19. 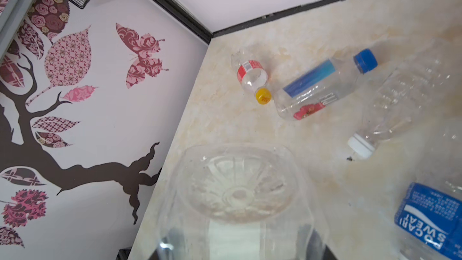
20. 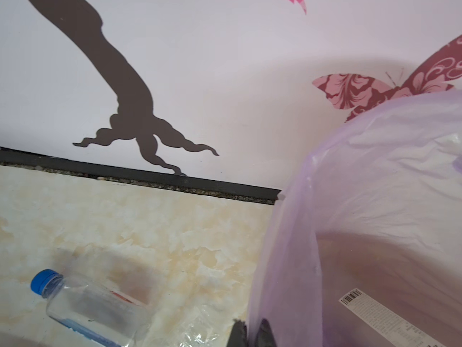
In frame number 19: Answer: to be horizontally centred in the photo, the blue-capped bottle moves left.
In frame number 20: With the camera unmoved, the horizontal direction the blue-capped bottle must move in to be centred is right.
